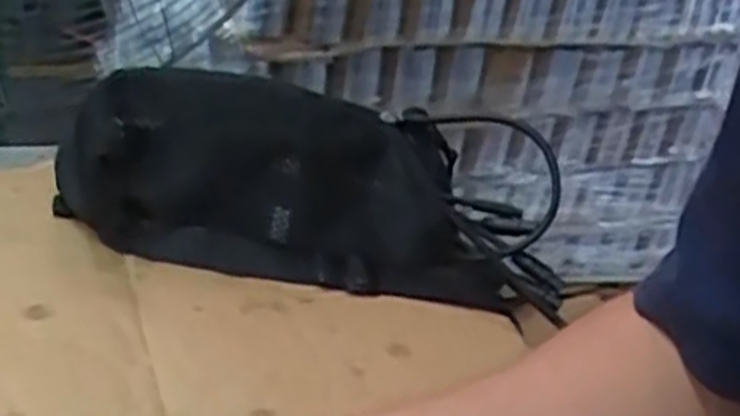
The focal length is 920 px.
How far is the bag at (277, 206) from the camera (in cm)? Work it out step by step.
Endpoints: (58, 152), (543, 228)
Actual size ~ 28.0 cm
Size in the image = sqrt((543 - 58)**2 + (228 - 152)**2) = 491 px
Distance from the camera = focal length * actual size / size in the image = 920 * 28.0 / 491 = 52.5 cm
